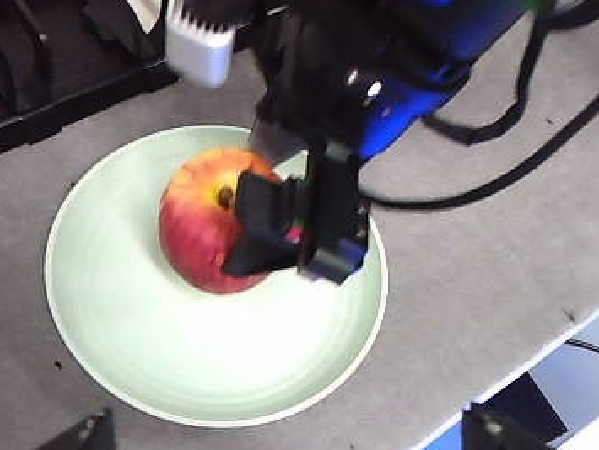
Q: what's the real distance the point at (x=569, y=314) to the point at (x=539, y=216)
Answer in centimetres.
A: 7.5
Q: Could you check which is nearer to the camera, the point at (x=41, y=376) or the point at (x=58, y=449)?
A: point at (x=58, y=449)
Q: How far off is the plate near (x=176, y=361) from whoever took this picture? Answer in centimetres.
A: 43.1
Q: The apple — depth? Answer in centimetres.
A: 40.7
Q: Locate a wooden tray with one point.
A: not in view
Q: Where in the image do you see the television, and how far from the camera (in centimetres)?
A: no television in this image
